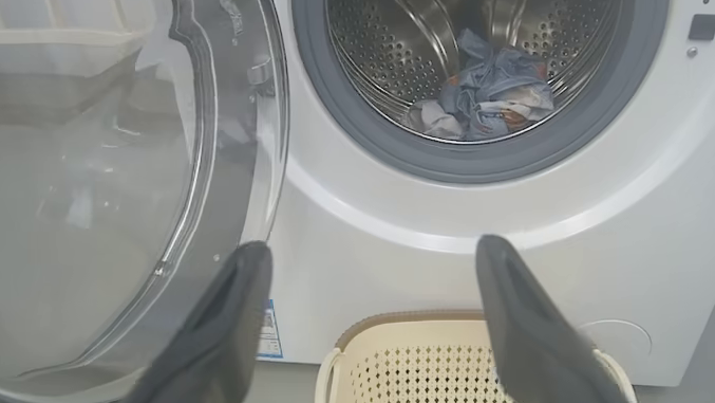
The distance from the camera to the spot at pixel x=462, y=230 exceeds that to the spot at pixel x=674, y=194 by 7.8 centimetres.
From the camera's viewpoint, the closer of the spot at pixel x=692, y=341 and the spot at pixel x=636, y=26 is the spot at pixel x=636, y=26.
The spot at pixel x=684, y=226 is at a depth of 50.0 centimetres.
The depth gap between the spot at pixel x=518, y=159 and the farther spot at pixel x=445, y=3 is 21.3 centimetres.
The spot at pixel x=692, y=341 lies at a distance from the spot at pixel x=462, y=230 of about 29.9 centimetres.
